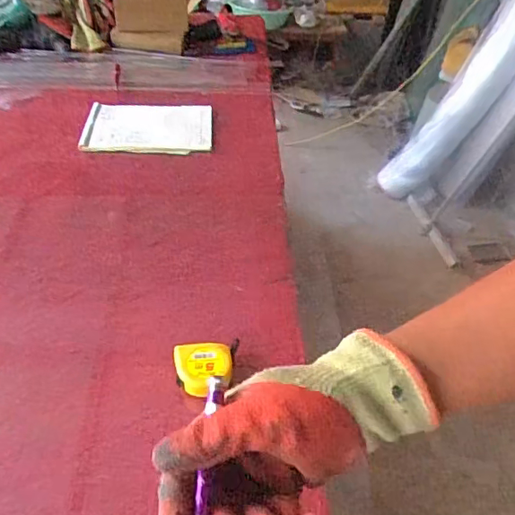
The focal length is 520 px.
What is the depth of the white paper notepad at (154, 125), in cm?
113.1
